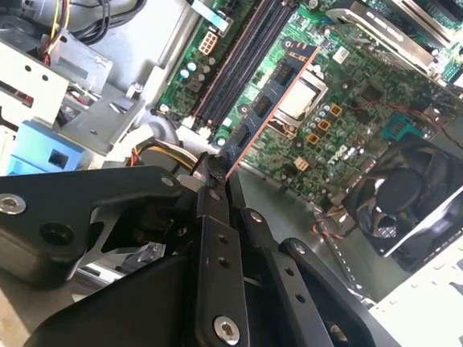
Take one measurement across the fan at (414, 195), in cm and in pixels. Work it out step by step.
Real size ≈ 9.2 cm
Edges: (370, 242), (451, 156)
Apparent size = √((451 − 370)² + (242 − 156)²) = 118 px
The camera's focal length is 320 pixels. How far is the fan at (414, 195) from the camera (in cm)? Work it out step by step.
Distance = focal length × real size / apparent size = 320 × 9.2 / 118 = 24.9 cm
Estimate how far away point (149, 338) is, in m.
0.062
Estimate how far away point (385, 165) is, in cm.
30.5
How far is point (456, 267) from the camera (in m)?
0.239
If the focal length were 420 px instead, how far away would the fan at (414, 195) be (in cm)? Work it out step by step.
Distance = focal length × real size / apparent size = 420 × 9.2 / 118 = 32.7 cm
